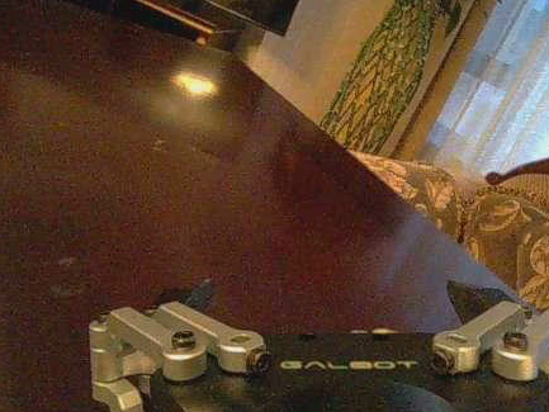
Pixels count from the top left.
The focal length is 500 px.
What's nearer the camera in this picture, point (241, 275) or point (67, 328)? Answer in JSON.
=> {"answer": "point (67, 328)"}
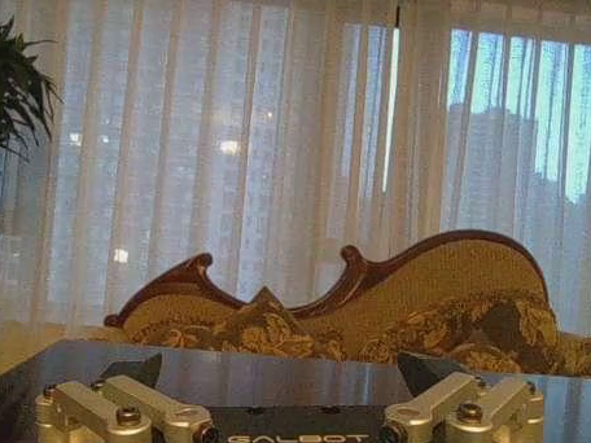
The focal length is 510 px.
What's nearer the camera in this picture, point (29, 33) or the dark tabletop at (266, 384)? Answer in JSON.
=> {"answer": "dark tabletop at (266, 384)"}
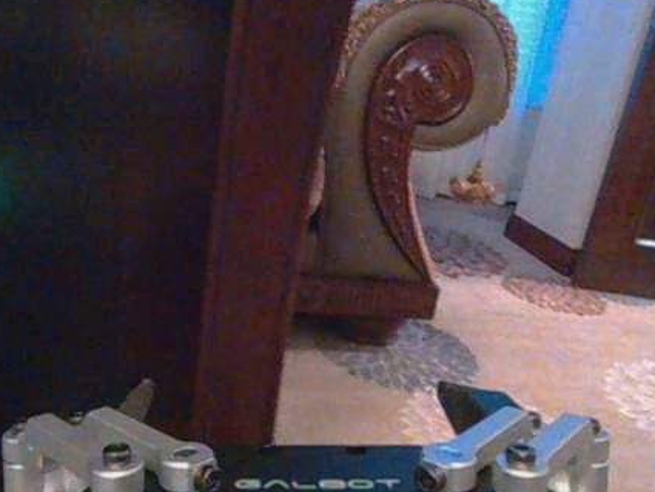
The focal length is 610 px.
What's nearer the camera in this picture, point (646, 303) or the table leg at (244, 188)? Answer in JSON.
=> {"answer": "table leg at (244, 188)"}
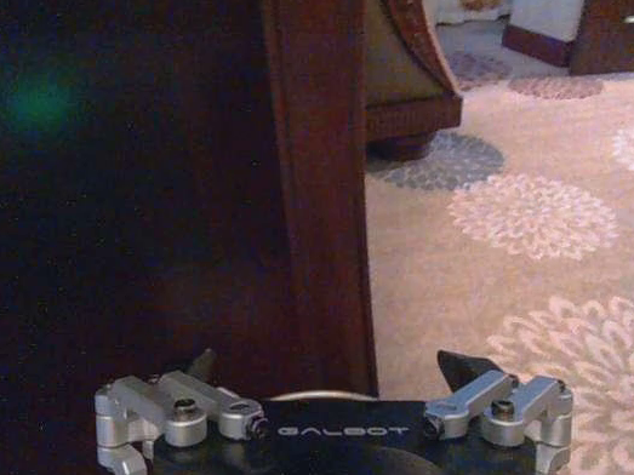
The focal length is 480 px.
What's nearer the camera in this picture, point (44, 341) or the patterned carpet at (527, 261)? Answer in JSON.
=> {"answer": "point (44, 341)"}
